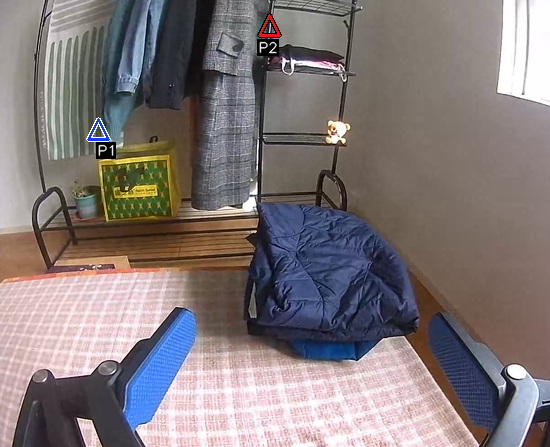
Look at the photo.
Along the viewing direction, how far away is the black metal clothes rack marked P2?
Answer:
Approximately 33.2 in.
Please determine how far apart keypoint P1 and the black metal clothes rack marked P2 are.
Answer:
Approximately 29.7 in.
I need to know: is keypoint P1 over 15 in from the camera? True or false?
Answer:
True.
